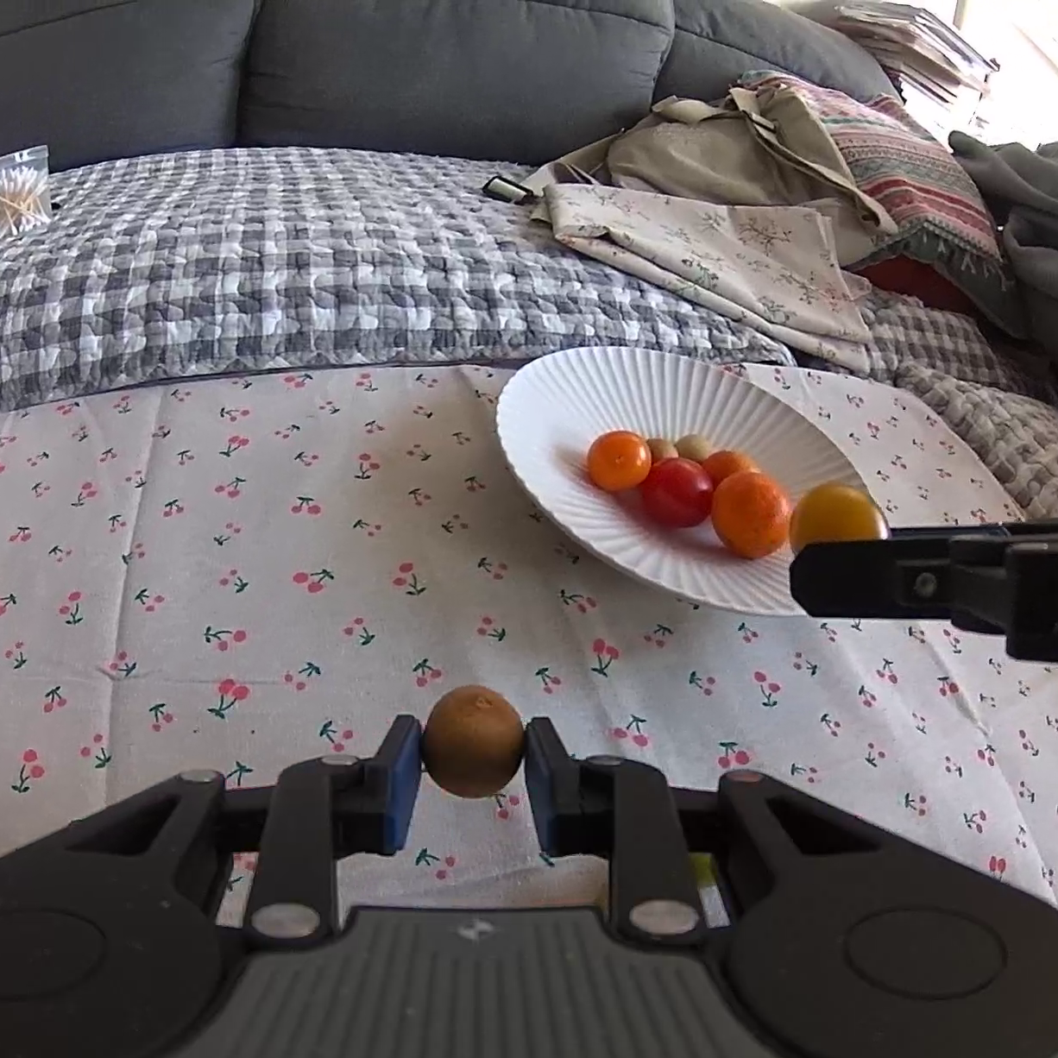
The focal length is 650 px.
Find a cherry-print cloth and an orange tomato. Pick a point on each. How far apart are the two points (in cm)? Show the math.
Cherry-print cloth: pixel (91, 597), depth: about 25.2 cm
Orange tomato: pixel (619, 457), depth: about 30.4 cm
Difference across the image: about 25.1 cm
Depth difference = 30.4 - 25.2 = 5.2 cm
Distance = sqrt(difference across the image^2 + depth difference^2) = sqrt(25.1^2 + 5.2^2) = 25.6 cm
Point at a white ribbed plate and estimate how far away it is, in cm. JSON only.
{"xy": [566, 399], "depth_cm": 35.1}
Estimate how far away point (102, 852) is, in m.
0.072
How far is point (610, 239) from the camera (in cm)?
45.2
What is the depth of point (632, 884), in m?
0.067
